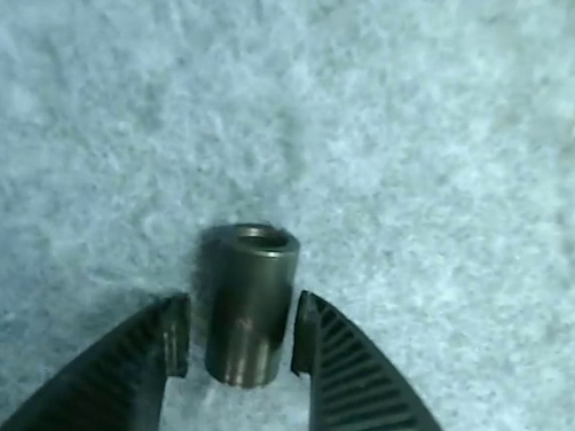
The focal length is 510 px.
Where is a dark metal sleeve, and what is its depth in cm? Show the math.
Pixel: (257, 258)
Edges: (236, 385), (261, 225)
Apparent size = sqrt((261 - 236)^2 + (385 - 225)^2) = 162 px
Physical size ≈ 3.7 cm
Depth = focal length * physical size / apparent size = 510 * 3.7 / 162 = 11.6 cm
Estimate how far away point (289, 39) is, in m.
0.110
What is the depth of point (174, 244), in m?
0.123
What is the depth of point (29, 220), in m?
0.119
